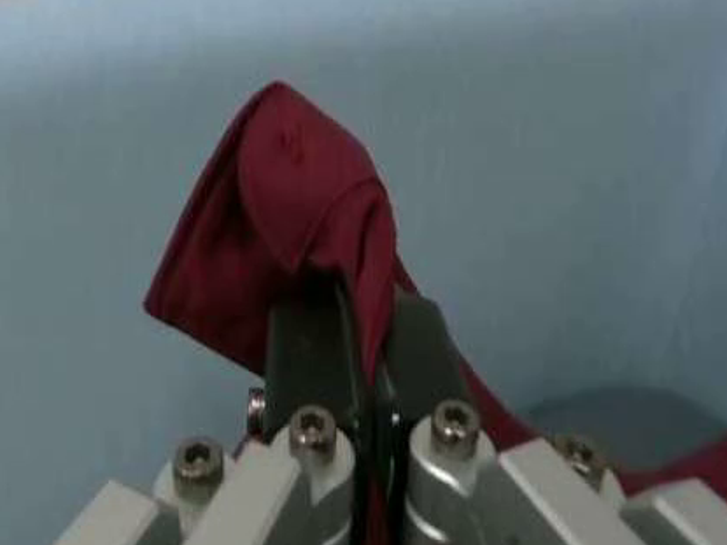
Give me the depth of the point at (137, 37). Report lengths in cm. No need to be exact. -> I'd say 41 cm.
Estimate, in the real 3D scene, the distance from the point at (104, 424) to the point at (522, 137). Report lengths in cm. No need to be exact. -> Somewhere around 43 cm.
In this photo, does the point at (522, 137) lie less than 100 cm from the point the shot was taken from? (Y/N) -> Y.
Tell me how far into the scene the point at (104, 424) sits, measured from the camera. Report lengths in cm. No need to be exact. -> About 46 cm from the camera.
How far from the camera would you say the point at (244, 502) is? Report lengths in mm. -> The depth is 71 mm.
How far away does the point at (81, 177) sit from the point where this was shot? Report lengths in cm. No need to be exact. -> Maybe 40 cm.
